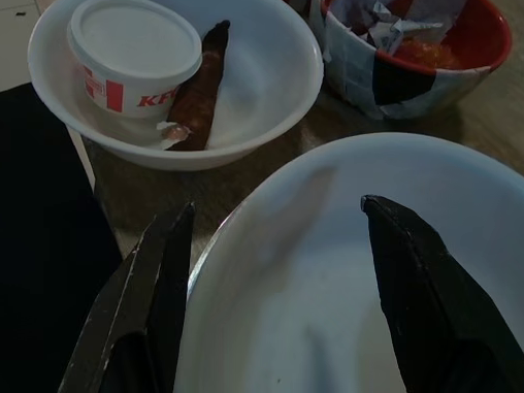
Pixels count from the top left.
Side to side, the width of the lidded KFC tub is about 2.3 in.
The white bowl at (x=258, y=68) is at a depth of 9.9 in.
Of the lidded KFC tub and the red paper-lined bowl at (x=447, y=32), nearest the camera position is the lidded KFC tub.
The lidded KFC tub lies at a distance from the red paper-lined bowl at (x=447, y=32) of about 8.3 in.
